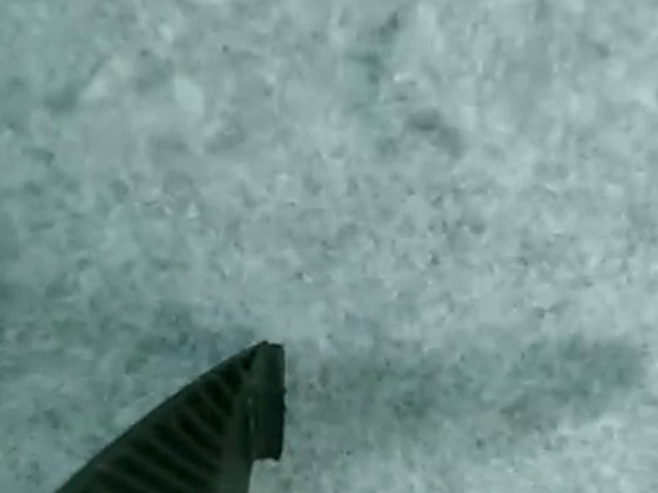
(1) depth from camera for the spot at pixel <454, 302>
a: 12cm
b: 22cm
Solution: a: 12cm
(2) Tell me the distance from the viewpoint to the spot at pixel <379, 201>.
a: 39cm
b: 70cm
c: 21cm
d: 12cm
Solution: d: 12cm
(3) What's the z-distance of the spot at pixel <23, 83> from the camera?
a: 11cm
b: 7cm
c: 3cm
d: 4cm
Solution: a: 11cm
